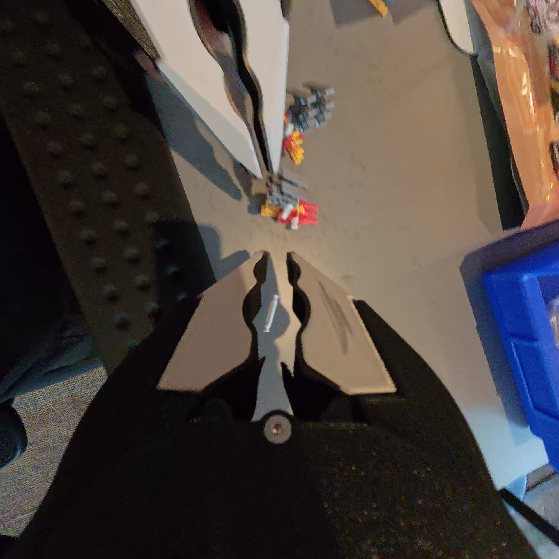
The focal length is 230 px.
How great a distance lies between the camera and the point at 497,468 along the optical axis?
0.25 meters

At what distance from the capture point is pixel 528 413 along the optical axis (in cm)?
24.2

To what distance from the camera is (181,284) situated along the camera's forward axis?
18.1 cm

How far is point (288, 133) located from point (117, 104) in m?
0.13

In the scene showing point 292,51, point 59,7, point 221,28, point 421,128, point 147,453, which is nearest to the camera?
point 147,453

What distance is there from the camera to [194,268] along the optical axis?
18.3 cm

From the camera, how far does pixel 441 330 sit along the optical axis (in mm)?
240

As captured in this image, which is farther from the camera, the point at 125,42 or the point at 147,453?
the point at 125,42

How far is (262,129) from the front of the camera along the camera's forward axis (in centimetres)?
12.0

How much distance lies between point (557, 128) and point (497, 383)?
0.27 metres

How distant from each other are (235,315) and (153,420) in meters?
0.04

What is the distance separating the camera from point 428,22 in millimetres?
233

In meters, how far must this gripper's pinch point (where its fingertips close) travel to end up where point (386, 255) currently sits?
0.13

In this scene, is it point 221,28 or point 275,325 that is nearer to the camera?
point 221,28

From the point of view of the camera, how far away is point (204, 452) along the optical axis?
0.05 metres

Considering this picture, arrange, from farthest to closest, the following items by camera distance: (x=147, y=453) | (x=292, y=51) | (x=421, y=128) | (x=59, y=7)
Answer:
1. (x=421, y=128)
2. (x=292, y=51)
3. (x=59, y=7)
4. (x=147, y=453)

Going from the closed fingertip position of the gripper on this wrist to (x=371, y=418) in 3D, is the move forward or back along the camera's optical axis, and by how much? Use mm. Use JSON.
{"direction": "back", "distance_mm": 95}

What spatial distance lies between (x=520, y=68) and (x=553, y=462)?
379mm

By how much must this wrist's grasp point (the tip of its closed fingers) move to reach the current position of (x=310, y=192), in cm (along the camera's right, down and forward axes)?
(2.8, -6.6, 6.5)

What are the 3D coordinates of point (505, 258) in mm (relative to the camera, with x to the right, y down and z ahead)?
(242, -23, 251)

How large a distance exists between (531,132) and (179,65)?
316mm

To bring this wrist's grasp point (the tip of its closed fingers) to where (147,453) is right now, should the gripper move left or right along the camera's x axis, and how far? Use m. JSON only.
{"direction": "left", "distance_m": 0.027}

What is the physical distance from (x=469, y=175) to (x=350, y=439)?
0.30 meters

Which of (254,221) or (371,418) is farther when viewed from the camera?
(254,221)

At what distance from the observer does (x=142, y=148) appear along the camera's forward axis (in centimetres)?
17.5

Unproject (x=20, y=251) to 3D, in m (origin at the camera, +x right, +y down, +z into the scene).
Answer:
(-0.216, -0.024, 0.196)

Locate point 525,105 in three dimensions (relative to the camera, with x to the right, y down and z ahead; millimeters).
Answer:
(236, -167, 225)
